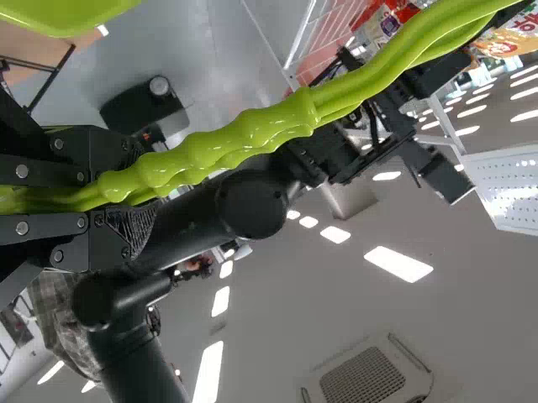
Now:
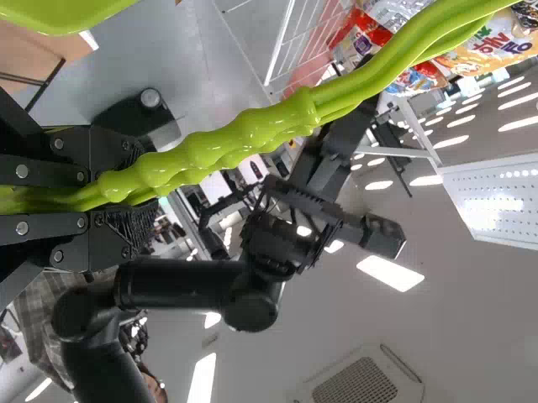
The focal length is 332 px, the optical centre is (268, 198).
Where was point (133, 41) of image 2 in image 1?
[142, 27]
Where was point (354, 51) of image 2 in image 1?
[380, 32]
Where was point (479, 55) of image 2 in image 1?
[518, 34]
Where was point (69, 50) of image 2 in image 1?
[78, 37]
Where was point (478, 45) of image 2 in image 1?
[519, 22]
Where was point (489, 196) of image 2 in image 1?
[517, 184]
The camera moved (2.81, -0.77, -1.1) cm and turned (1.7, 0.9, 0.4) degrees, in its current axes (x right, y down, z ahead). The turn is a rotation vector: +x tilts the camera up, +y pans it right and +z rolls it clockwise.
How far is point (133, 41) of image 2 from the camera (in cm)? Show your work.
Match in image 1: (142, 27)
Lens distortion: small
Without the rotation = (142, 27) rotated by (-1.7, -0.9, -0.4) degrees = (137, 39)
Parallax in x = 137 - 133 = 4 px, too small to triangulate
Depth ~ 186.2 cm
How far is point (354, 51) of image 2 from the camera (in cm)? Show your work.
Match in image 1: (380, 32)
Lens distortion: small
Without the rotation = (380, 32) rotated by (-1.7, -0.9, -0.4) degrees = (372, 44)
Parallax in x = 372 - 354 = 18 px
Pixels from centre = 372 - 268 = 104 px
Depth = (focal length * move right - pixels from centre * move ahead) / parallax = (332 * 2.81 - 104 * (-1.1)) / 18 = (932.92 - (-114.4)) / 18 = 1047.32 / 18 = 58.2 cm
